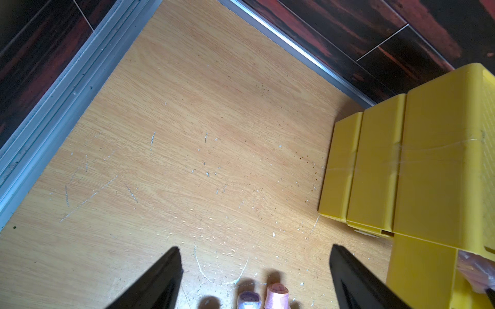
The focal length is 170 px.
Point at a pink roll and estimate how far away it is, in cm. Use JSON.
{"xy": [277, 292], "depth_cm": 29.2}
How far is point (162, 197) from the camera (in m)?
0.281
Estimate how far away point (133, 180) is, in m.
0.271
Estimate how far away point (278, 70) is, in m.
0.384
